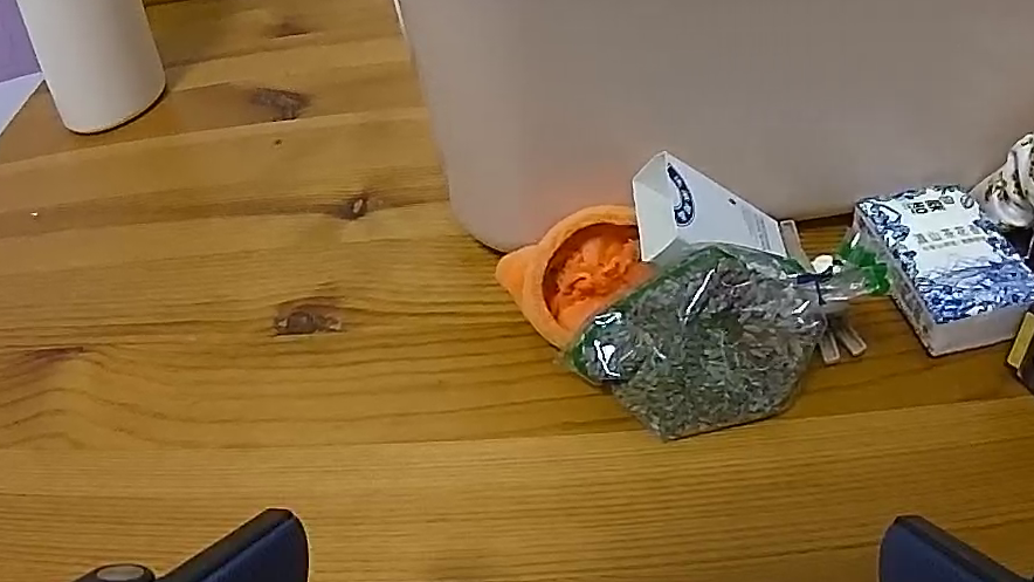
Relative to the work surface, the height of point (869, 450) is 0.000 metres.
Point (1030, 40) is 0.082 metres above the work surface.
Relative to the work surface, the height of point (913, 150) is 0.039 metres.
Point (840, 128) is 0.052 metres above the work surface.
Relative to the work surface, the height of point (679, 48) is 0.089 metres.
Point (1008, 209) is 0.021 metres above the work surface.
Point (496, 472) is 0.000 metres above the work surface.
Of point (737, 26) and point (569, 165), point (737, 26) is higher.
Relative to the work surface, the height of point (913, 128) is 0.049 metres.
